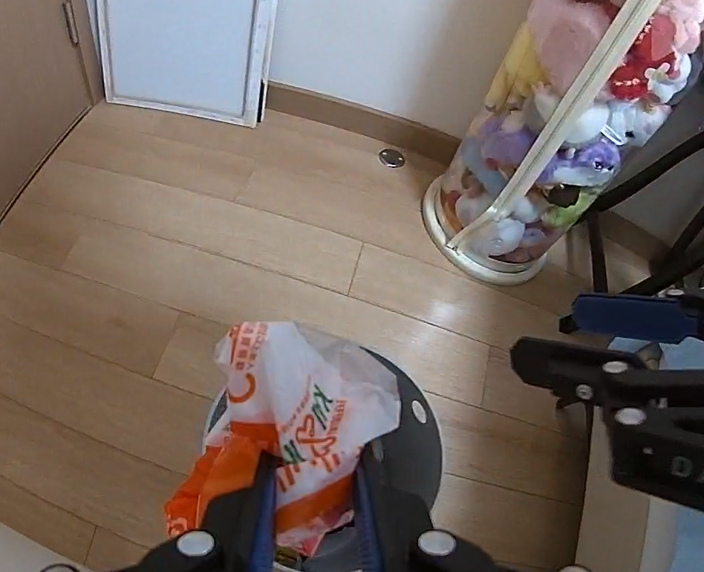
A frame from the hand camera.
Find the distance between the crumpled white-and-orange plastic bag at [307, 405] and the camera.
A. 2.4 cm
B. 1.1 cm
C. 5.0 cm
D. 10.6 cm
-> D
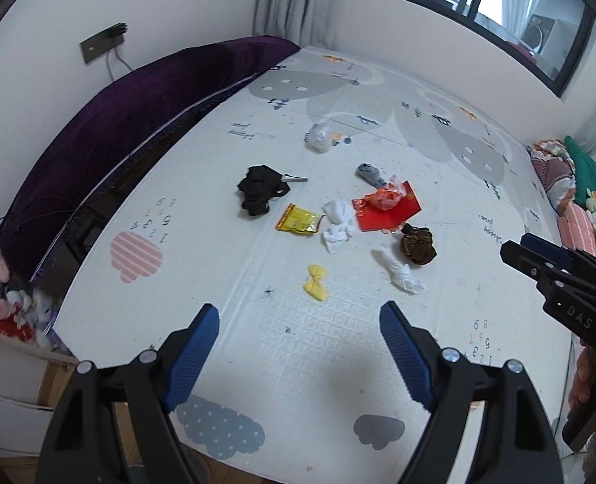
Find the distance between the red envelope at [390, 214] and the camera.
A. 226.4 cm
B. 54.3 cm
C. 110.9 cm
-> B
